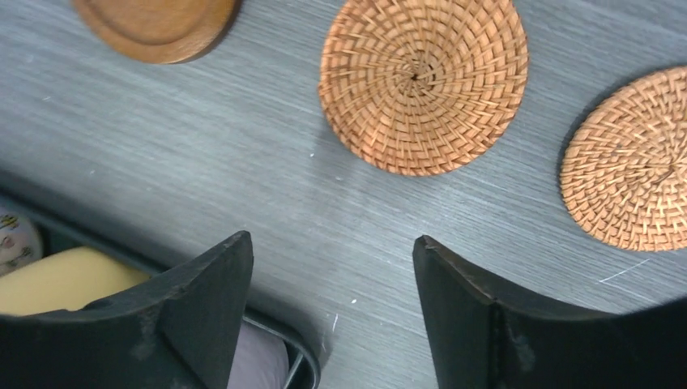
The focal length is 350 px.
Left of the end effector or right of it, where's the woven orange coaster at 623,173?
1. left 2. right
2
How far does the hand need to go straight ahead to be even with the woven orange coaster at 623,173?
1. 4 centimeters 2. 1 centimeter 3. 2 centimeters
1
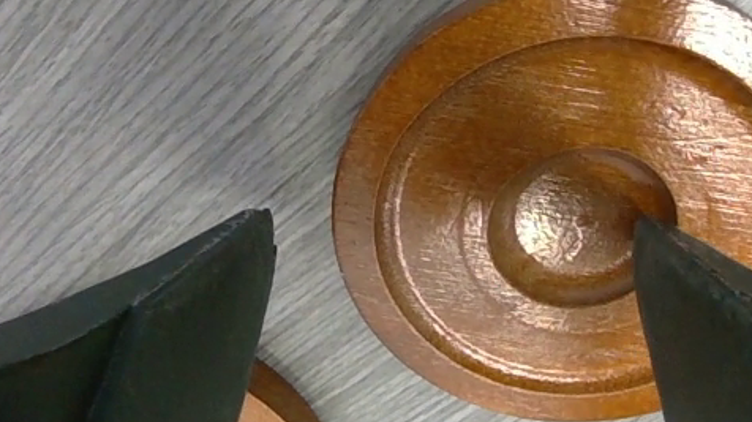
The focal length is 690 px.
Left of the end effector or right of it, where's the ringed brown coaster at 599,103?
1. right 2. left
1
